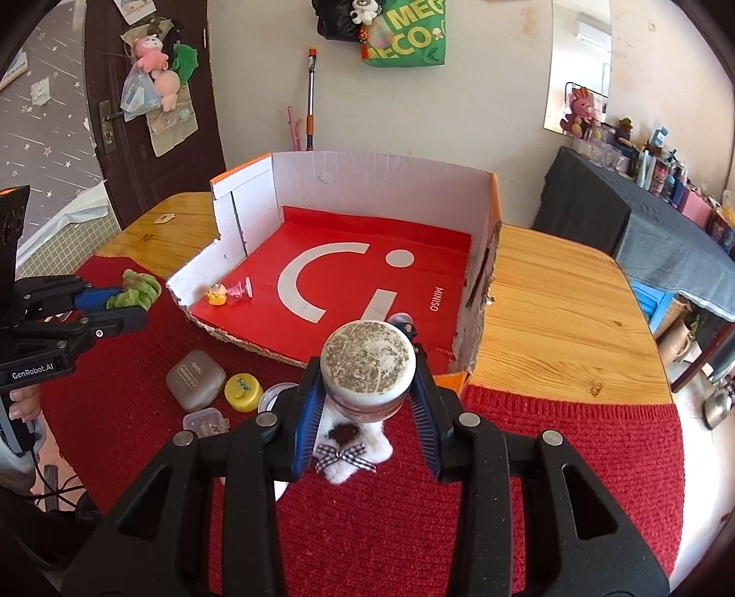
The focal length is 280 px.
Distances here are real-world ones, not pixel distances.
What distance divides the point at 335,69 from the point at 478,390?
1358mm

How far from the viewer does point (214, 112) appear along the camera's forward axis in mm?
1260

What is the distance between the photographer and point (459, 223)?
0.30m

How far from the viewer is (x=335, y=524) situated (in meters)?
0.13

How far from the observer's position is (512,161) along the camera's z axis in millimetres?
1037

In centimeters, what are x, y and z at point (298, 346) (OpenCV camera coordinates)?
(-5.5, 4.4, 22.7)

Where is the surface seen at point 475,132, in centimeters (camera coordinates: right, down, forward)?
(47.0, -69.0, 101.2)

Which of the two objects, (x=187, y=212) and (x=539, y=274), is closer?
(x=539, y=274)

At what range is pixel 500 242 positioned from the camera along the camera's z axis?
1.181ft

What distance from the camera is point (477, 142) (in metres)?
1.04

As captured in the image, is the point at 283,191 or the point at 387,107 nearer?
the point at 283,191

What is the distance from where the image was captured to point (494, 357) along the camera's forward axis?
0.22 m

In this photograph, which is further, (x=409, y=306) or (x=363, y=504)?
(x=409, y=306)

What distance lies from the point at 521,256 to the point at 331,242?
252 mm

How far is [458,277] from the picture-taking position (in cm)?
29.0

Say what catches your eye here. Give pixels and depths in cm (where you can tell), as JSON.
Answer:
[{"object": "box", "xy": [381, 179], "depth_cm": 30.7}, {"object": "red mat", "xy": [613, 452]}, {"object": "round white jar", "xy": [368, 361], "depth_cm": 9.6}, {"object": "grey case", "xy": [195, 379], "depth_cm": 18.5}]

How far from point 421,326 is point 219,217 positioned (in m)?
0.24
